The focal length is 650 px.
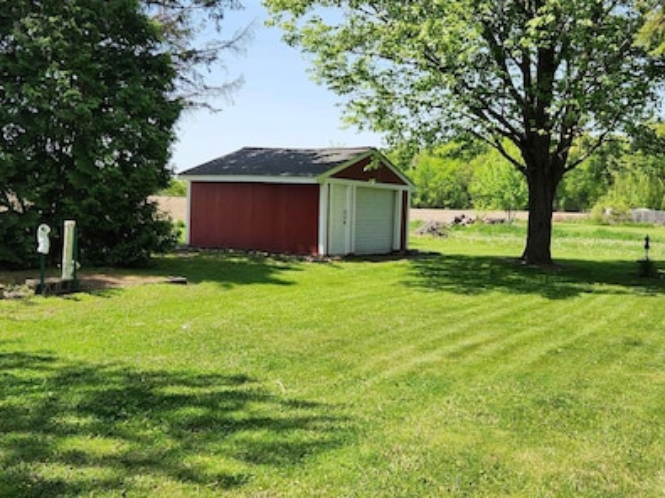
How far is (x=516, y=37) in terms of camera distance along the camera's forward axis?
13532 mm

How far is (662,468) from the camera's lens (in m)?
3.66

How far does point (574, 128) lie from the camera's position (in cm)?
1501

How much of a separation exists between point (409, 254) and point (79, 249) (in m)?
9.69

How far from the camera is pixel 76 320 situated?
805 centimetres

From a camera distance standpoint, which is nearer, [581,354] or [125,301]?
[581,354]

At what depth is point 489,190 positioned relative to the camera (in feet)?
185

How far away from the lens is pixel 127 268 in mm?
13729

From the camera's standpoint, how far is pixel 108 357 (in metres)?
6.20

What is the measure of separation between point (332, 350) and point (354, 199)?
486 inches

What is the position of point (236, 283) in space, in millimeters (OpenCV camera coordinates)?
(-1728, 631, 12141)

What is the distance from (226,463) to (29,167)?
34.3 ft

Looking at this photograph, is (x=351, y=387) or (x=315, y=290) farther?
(x=315, y=290)

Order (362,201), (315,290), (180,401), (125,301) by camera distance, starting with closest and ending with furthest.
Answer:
(180,401), (125,301), (315,290), (362,201)

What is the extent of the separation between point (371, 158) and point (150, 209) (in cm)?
740

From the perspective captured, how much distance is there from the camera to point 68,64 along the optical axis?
1274 cm

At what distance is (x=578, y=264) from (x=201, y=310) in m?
12.6

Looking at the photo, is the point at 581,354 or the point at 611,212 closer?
the point at 581,354

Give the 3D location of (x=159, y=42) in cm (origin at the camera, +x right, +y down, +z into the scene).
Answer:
(-368, -443, 1443)

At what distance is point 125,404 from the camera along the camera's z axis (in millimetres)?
4784

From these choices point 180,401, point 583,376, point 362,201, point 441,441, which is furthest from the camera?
point 362,201

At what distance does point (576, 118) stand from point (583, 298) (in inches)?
168

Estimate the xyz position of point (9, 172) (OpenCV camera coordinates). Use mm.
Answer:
(-5643, -1349, 12138)
